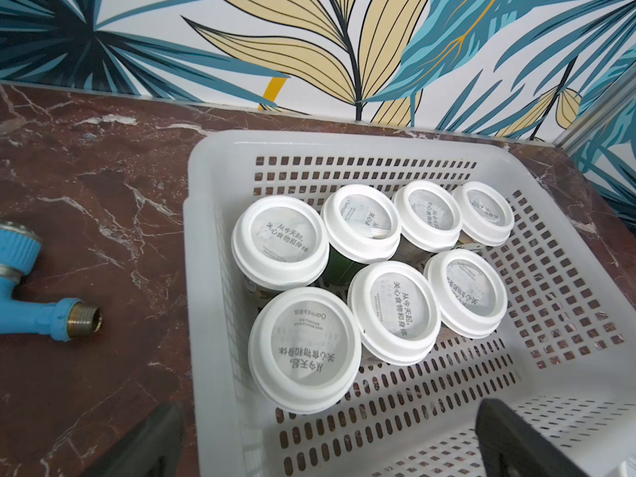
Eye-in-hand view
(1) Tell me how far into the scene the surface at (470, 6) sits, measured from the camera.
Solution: The surface at (470, 6) sits about 41.5 cm away.
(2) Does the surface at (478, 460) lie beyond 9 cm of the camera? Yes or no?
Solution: yes
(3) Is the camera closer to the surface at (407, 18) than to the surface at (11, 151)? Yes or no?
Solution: no
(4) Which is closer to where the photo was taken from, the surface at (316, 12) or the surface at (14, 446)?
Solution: The surface at (14, 446) is closest.
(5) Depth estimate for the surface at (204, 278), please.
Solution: About 17.1 cm.
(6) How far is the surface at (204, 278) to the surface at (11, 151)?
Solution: 27.3 cm
